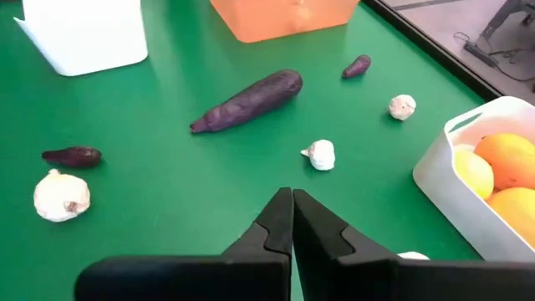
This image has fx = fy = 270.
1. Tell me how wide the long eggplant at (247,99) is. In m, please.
That'd be about 0.037 metres.
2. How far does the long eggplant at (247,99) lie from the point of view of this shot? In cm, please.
It's 33.5 centimetres away.
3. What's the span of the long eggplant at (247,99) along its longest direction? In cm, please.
It comes to about 15.8 centimetres.
